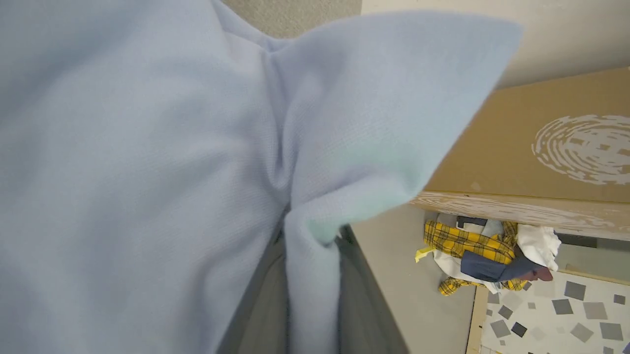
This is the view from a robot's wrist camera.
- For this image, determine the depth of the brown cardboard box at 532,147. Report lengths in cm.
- 40.7 cm
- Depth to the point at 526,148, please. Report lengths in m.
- 0.414 m
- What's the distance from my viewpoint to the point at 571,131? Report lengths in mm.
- 367 mm
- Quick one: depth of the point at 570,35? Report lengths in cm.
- 37.3 cm
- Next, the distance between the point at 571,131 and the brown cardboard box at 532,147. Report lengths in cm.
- 5.6 cm
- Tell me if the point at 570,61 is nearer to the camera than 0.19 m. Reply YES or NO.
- NO
